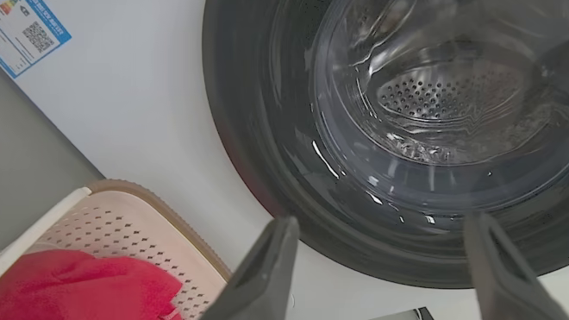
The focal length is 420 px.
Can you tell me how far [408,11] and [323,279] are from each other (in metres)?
0.378

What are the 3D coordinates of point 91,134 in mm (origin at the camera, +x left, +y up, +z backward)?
(224, 30, -562)

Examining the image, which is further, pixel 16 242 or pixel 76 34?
pixel 76 34

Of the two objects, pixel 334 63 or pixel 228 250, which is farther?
pixel 228 250

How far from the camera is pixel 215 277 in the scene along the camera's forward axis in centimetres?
53.3

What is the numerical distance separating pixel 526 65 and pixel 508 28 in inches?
1.66

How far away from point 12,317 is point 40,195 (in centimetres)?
16.7

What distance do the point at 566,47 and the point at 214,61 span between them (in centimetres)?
33.1

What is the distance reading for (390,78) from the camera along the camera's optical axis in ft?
1.431

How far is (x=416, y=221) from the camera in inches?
17.93

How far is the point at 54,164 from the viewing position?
576 millimetres

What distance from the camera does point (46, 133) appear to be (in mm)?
581

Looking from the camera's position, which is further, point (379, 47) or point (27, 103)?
point (27, 103)

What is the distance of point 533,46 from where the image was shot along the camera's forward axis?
35.6 cm

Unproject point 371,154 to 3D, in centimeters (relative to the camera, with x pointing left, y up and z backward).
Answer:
(-9.8, 0.6, -47.0)

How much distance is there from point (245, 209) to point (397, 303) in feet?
0.845

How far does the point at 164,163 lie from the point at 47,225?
0.184 metres

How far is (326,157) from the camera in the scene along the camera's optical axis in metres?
0.457

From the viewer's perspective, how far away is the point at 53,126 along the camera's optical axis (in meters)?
0.592

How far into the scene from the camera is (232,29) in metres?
0.397

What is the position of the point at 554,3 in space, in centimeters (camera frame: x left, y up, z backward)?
(-23.4, 14.0, -32.4)
